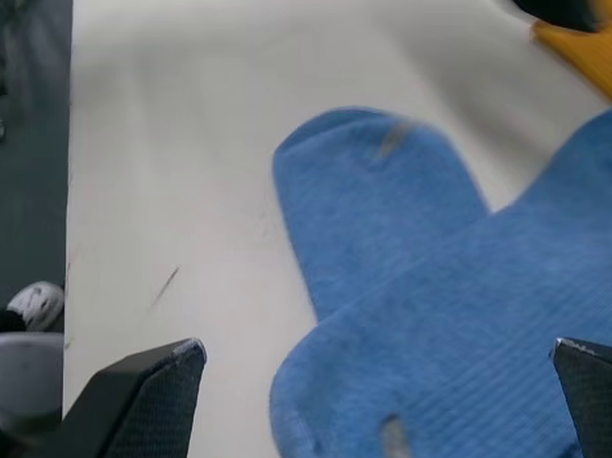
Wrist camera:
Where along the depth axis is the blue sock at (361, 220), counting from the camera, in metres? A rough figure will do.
0.20 m
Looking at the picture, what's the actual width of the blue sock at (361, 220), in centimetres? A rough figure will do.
8 cm
